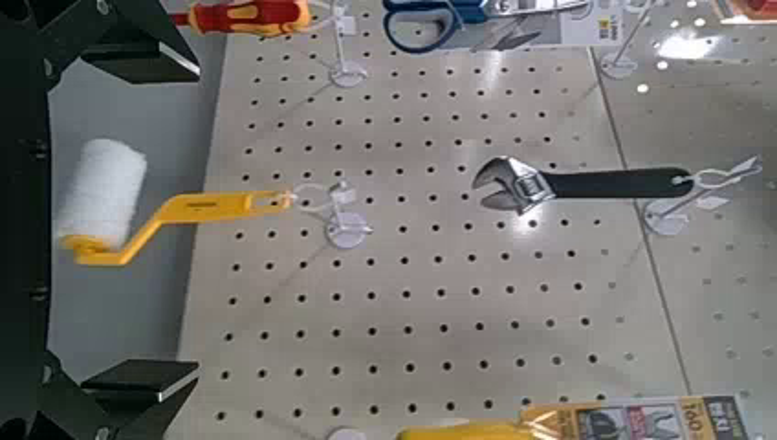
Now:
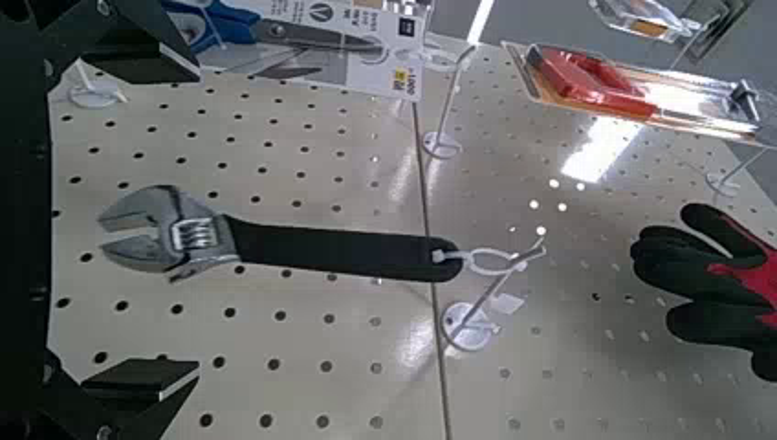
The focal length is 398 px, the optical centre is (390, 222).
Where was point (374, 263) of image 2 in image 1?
[634, 190]
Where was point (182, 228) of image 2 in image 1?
[520, 183]
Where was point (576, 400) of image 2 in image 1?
[754, 264]
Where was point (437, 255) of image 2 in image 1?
[676, 180]
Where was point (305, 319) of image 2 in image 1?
[550, 225]
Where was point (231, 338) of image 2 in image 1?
[507, 241]
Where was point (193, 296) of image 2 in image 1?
[474, 216]
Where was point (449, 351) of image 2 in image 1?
[652, 236]
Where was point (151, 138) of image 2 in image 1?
[398, 104]
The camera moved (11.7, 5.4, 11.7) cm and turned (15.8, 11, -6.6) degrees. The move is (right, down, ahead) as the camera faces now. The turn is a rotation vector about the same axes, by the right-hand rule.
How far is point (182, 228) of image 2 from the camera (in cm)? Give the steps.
Match in image 1: (520, 183)
Lens distortion: small
With the camera's turn undone = (520, 183) rotated by (-15.8, -11, 6.6) degrees = (438, 304)
Parallax in x = 438 − 182 = 256 px
Pixels from centre = 438 − 390 = 48 px
Depth = (focal length × move right − pixels from centre × move ahead) / parallax = (398 × 11.7 − 48 × 11.7) / 256 = (4656.6 − 561.6) / 256 = 4095 / 256 = 16.0 cm
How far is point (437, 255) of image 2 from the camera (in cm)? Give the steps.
Match in image 1: (676, 180)
Lens distortion: small
With the camera's turn undone = (676, 180) rotated by (-15.8, -11, 6.6) degrees = (574, 316)
Parallax in x = 574 − 437 = 137 px
Pixels from centre = 574 − 390 = 184 px
Depth = (focal length × move right − pixels from centre × move ahead) / parallax = (398 × 11.7 − 184 × 11.7) / 137 = (4656.6 − 2152.8) / 137 = 2503.8 / 137 = 18.3 cm
